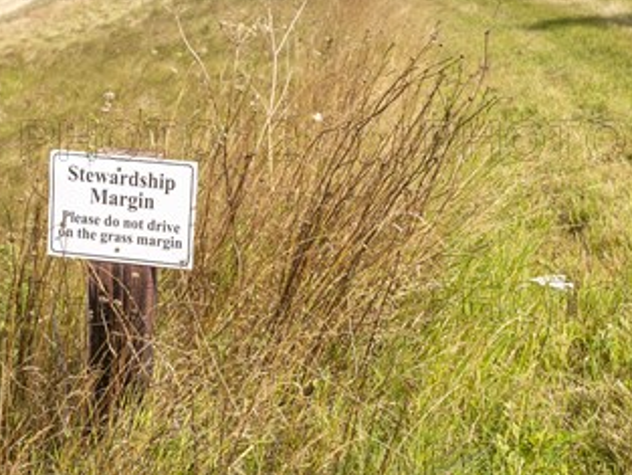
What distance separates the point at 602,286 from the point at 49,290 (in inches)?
95.4

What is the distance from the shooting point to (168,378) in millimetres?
2830

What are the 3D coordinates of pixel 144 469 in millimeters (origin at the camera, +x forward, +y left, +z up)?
(2624, 483, -653)

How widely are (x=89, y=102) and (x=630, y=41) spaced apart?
6169 millimetres

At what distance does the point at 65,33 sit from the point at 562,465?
14.1 metres

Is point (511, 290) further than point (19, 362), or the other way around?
point (511, 290)

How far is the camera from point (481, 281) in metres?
4.03

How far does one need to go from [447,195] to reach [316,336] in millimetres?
1235

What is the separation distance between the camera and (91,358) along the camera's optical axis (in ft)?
9.32

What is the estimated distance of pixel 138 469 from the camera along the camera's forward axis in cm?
258

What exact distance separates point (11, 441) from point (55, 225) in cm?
72

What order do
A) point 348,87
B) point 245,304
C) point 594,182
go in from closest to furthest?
1. point 245,304
2. point 348,87
3. point 594,182

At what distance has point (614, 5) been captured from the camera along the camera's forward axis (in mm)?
14494

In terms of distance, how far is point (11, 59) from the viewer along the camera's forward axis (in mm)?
12636

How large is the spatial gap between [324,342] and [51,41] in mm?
12622

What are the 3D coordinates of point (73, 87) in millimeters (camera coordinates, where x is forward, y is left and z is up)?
(10034, 2663, 1643)

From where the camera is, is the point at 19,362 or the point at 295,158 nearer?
the point at 19,362

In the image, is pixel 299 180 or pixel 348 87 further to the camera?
pixel 348 87

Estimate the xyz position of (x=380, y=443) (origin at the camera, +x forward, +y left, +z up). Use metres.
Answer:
(2.90, -0.19, -0.62)

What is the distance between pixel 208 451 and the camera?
8.99ft

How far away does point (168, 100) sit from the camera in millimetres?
8505

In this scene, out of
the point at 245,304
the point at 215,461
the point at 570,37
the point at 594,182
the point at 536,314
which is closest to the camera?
the point at 215,461

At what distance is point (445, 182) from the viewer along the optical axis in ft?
14.6
